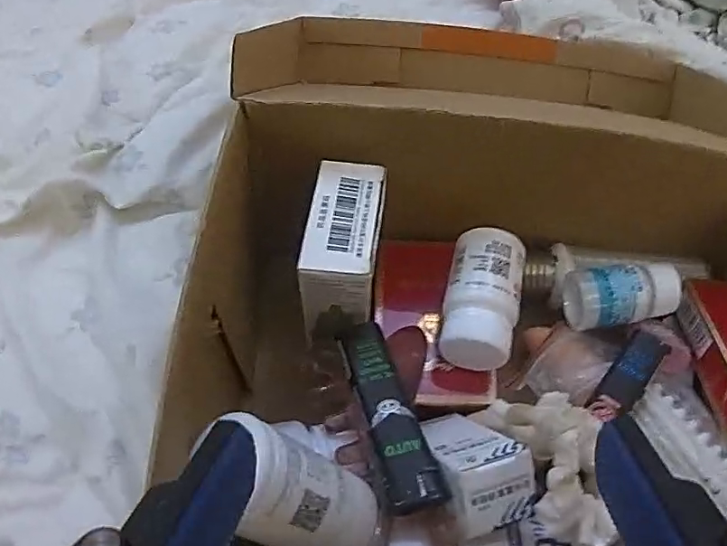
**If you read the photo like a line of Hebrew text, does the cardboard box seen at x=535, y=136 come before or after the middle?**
before

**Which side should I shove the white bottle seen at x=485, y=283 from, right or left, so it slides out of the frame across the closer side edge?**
left

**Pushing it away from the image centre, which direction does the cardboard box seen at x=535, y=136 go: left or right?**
right

